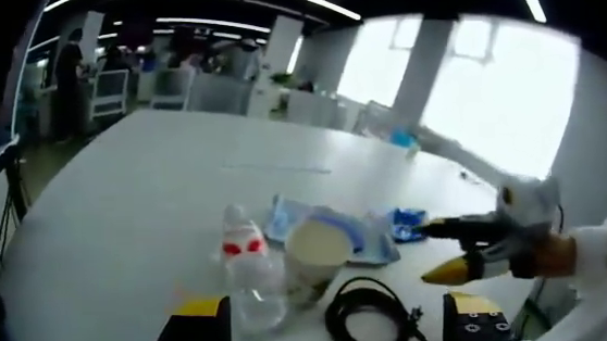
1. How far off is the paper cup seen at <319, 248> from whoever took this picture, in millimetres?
232
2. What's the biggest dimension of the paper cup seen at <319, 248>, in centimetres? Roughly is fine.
9
